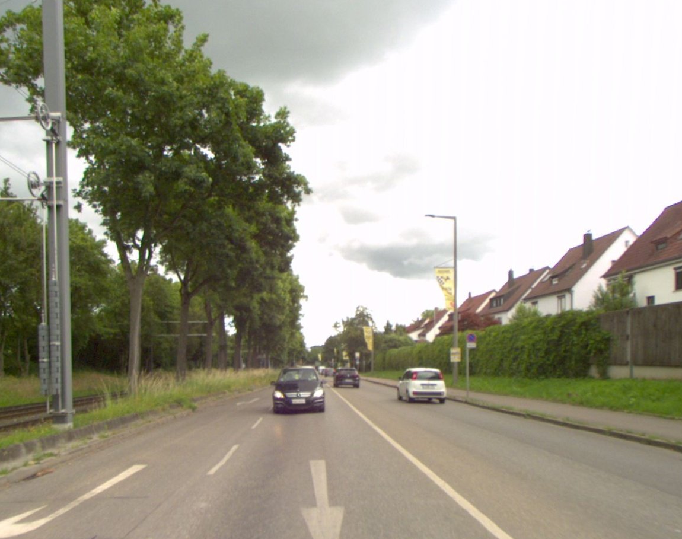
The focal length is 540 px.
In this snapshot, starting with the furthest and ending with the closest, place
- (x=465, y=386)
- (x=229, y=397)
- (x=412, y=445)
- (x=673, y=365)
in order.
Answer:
1. (x=465, y=386)
2. (x=229, y=397)
3. (x=673, y=365)
4. (x=412, y=445)

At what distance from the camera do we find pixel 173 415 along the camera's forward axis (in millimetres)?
17194

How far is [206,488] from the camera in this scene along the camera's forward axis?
698 cm

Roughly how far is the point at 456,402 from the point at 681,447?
14.3 metres

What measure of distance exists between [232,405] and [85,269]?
24.6 m

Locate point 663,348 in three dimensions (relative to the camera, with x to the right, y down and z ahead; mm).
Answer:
(10581, 2717, 18464)

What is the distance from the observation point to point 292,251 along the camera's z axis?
26.8 meters

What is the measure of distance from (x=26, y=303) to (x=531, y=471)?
111ft

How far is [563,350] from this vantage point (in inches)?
973

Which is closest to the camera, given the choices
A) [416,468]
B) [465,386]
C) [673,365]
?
[416,468]

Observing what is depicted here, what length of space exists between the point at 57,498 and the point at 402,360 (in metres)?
61.7

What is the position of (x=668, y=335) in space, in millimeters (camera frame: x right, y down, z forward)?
(10567, 2289, 18234)

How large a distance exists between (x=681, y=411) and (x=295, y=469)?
11415 mm

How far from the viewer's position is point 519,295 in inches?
2502

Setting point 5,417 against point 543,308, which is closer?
point 5,417

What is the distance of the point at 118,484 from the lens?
7426 mm

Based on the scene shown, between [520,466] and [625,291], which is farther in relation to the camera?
[625,291]

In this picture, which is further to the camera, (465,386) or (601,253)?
(601,253)

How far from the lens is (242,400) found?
26.6 meters

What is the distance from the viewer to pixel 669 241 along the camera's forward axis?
3750 cm

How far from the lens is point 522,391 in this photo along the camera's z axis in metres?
26.0

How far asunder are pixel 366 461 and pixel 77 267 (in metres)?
38.2

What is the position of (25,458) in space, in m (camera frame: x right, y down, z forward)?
(-5.38, 3.16, 8.40)
